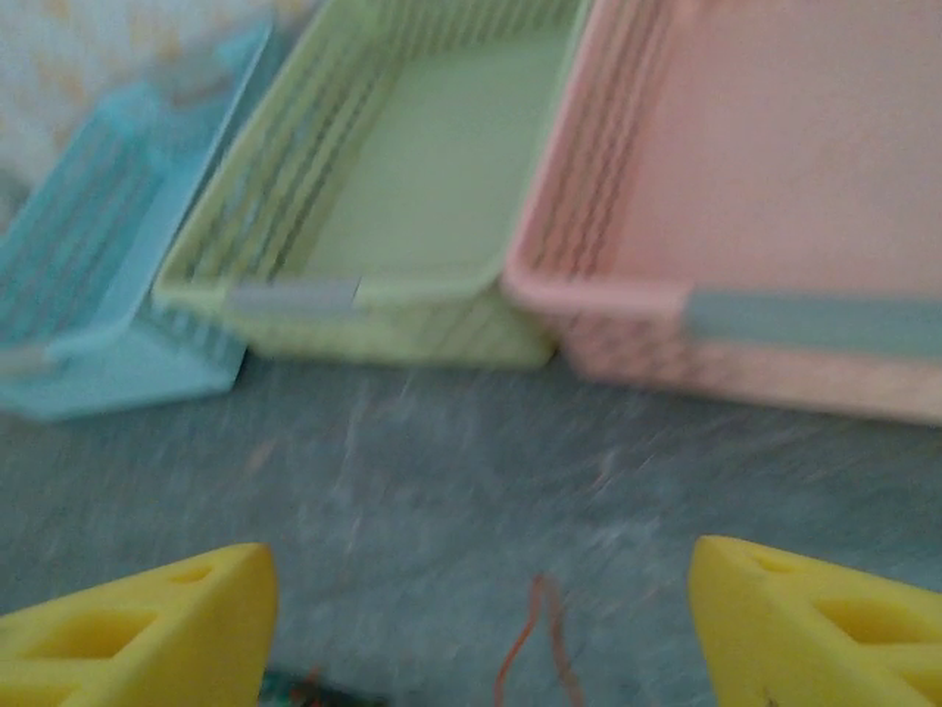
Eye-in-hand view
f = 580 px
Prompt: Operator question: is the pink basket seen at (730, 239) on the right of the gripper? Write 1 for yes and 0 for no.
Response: 1

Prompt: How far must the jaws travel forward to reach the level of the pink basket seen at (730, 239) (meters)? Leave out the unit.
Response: 0.193

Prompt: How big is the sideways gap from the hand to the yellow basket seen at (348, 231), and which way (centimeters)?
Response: left 8.8

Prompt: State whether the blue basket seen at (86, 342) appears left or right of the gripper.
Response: left

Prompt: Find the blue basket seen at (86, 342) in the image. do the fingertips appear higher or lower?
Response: lower

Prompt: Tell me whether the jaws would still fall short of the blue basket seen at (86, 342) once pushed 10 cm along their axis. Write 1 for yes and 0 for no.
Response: 1

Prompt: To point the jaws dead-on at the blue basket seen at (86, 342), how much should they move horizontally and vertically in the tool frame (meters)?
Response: left 0.203, down 0.054

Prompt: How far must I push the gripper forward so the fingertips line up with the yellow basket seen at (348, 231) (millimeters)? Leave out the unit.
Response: 315

